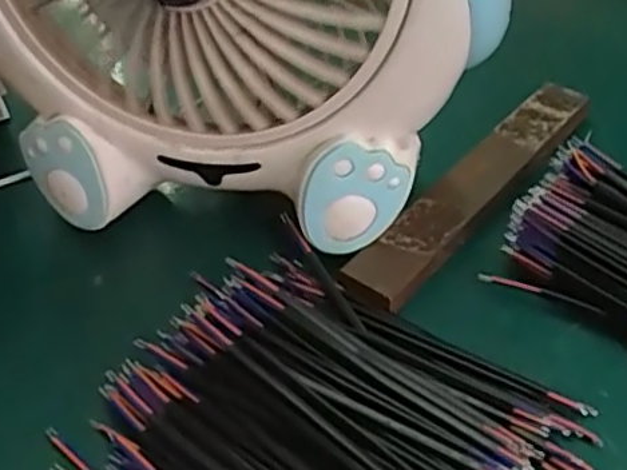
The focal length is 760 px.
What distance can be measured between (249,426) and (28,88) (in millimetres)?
196

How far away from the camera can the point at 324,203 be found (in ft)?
1.12

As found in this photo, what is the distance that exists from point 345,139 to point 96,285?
0.14m

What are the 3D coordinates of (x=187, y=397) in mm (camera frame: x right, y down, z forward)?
(-50, 65, 303)

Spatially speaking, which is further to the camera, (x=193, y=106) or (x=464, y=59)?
(x=193, y=106)

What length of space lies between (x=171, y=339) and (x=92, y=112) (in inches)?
4.70

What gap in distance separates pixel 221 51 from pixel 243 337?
0.13 metres

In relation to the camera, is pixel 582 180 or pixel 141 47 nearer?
pixel 141 47

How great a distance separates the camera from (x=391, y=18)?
0.30 metres

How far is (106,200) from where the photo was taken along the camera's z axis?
1.267 ft

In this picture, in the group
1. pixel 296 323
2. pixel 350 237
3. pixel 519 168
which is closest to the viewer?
pixel 296 323

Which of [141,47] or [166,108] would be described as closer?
[141,47]

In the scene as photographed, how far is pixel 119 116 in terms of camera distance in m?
0.36

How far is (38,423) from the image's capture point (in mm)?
307

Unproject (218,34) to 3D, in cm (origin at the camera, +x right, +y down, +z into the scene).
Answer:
(-4.0, -8.5, 32.2)

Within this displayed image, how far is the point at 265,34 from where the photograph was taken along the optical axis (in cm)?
31.6

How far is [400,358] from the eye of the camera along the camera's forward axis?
0.31 m

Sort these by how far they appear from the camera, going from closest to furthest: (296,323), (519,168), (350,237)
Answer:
1. (296,323)
2. (350,237)
3. (519,168)

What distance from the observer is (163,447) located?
29.3cm

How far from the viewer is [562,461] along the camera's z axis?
286 mm

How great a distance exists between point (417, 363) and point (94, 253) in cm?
17.7

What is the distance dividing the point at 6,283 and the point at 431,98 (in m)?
0.22

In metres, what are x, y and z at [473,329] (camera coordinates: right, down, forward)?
(0.071, 0.042, 0.334)
